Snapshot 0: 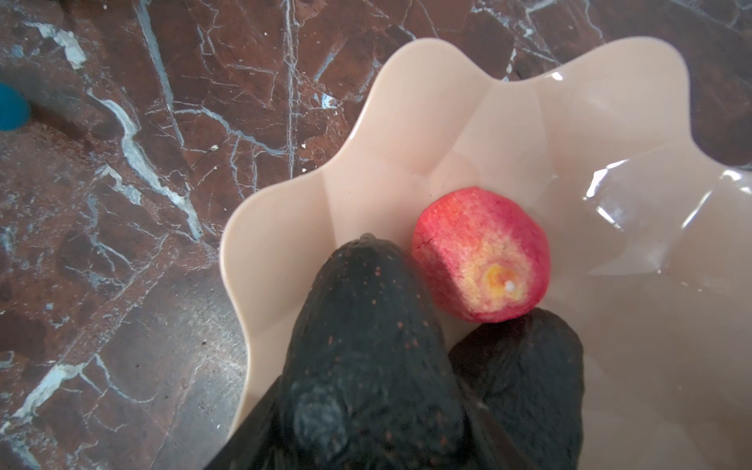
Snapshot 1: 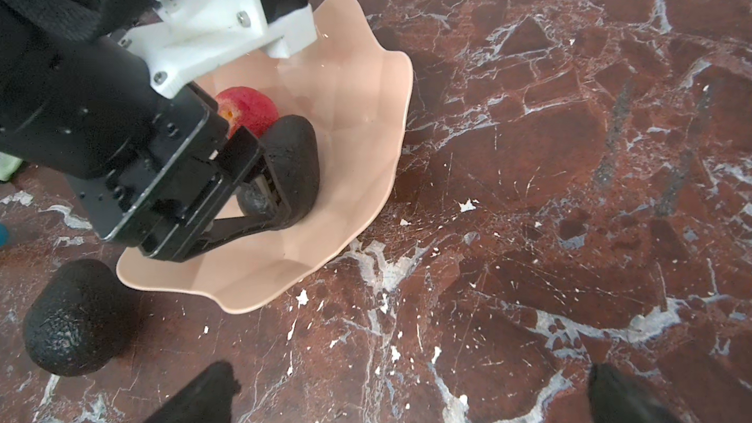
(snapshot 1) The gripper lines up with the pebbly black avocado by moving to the left.
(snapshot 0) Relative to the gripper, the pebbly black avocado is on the right.
